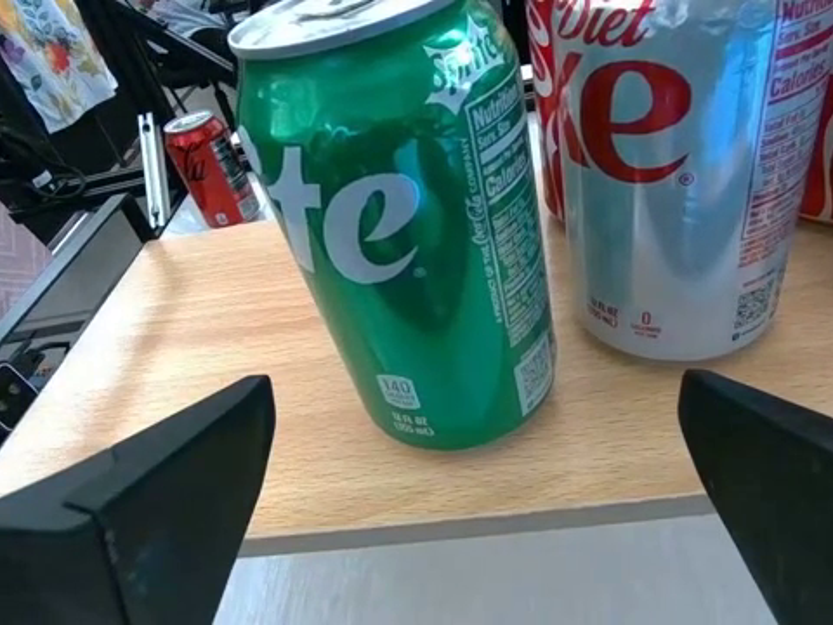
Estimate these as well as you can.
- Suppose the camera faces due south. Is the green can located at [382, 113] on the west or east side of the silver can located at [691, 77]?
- east
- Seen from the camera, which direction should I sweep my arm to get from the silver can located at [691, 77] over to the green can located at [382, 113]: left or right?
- left
